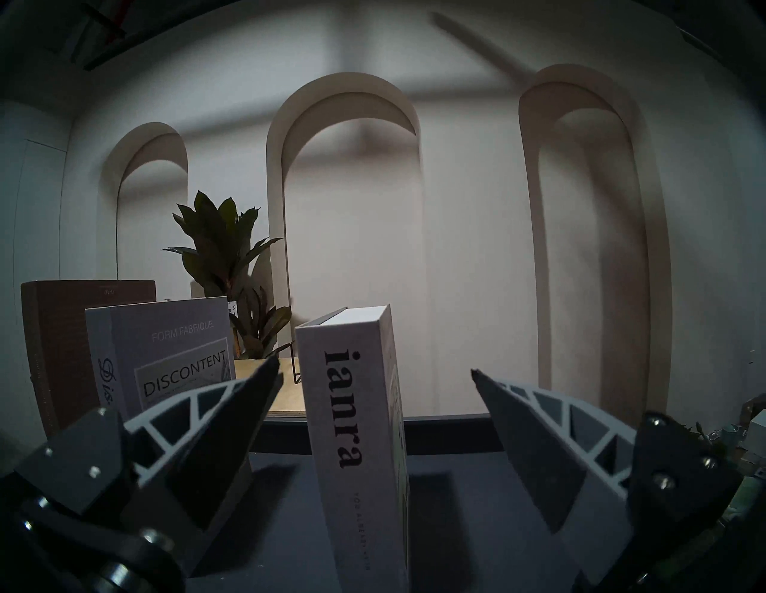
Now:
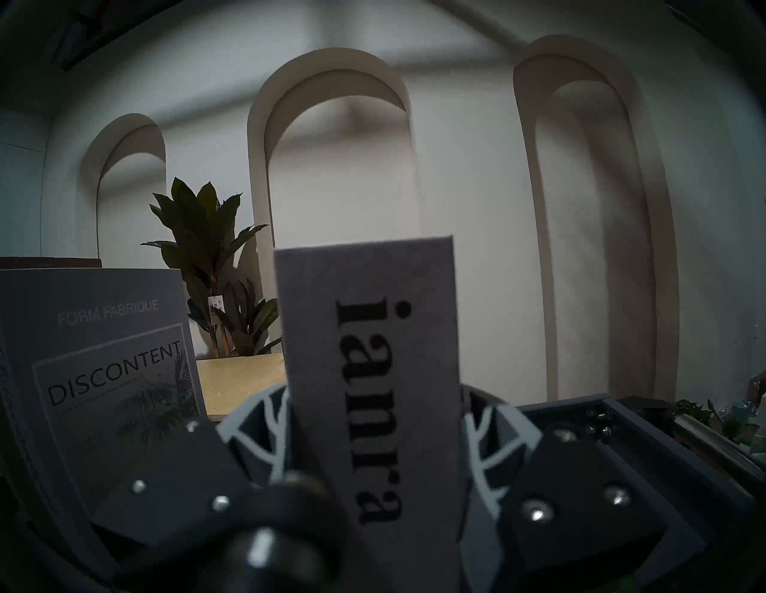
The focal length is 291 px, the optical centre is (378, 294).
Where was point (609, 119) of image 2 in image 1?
[611, 147]
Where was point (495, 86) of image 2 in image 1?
[501, 114]
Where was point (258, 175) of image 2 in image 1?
[275, 190]
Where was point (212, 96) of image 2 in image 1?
[234, 112]
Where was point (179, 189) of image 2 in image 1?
[202, 202]
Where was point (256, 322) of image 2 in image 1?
[267, 327]
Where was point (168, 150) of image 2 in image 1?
[189, 160]
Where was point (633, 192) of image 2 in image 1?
[632, 218]
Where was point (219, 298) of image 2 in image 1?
[233, 303]
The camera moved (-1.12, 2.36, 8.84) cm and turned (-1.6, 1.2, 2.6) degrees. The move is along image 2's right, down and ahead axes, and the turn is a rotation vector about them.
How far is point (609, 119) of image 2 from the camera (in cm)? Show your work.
Same point in image 1: (611, 147)
Lens distortion: too large to triangulate
Estimated depth ~ 136.4 cm
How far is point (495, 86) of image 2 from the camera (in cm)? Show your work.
Same point in image 1: (501, 114)
Lens distortion: too large to triangulate
Estimated depth ~ 122.8 cm
